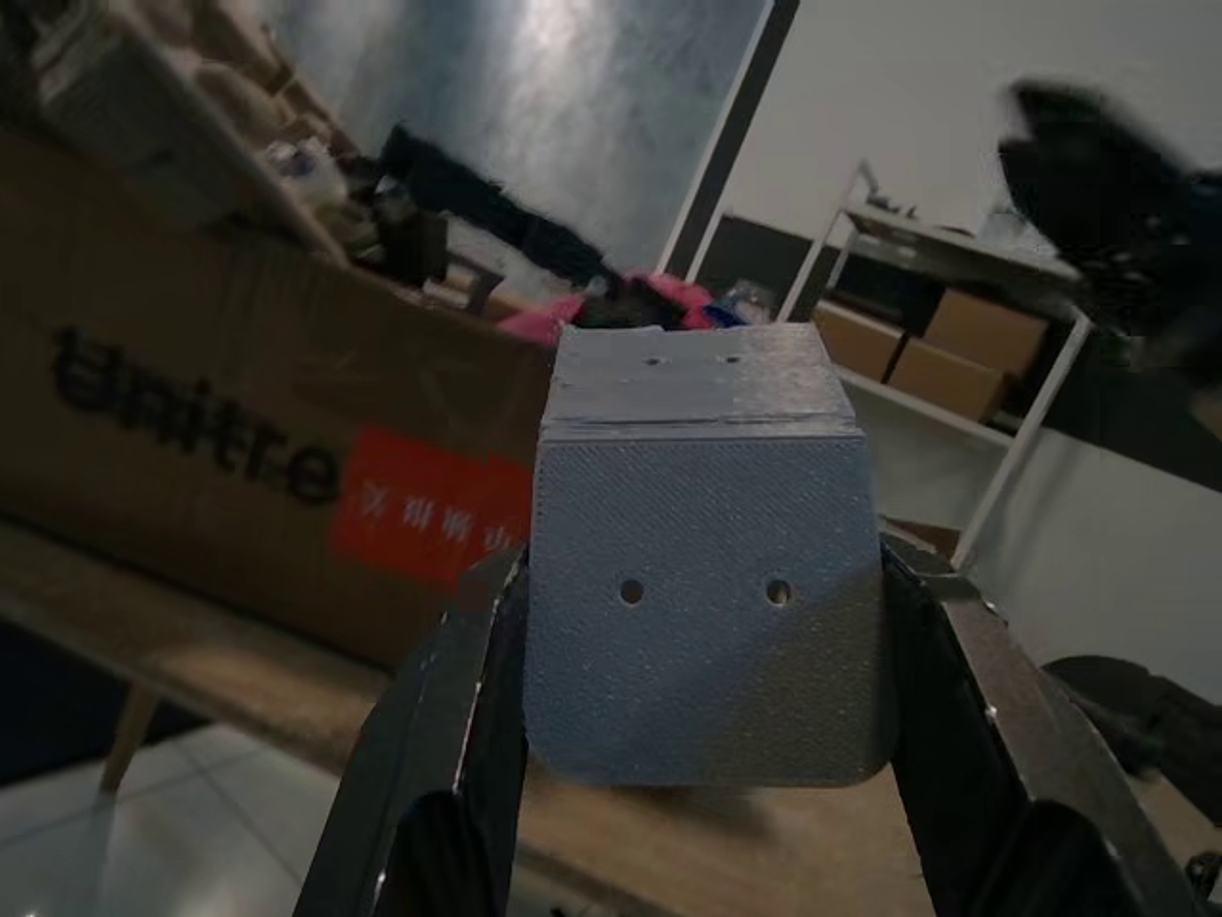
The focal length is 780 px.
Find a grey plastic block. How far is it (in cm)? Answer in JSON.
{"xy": [707, 644], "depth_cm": 9.4}
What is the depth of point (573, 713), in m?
0.09
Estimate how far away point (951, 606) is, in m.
0.08
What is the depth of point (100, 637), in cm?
35.7
